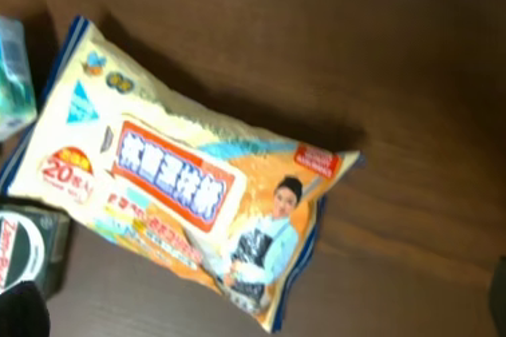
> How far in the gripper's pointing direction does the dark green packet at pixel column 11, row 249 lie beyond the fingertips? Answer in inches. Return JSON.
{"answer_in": 6.4}
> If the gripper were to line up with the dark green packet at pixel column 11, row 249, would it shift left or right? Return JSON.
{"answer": "left"}
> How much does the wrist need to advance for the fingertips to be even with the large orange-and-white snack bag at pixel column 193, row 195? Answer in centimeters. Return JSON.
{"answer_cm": 16.3}
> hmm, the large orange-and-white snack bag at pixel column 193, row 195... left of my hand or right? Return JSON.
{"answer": "left"}
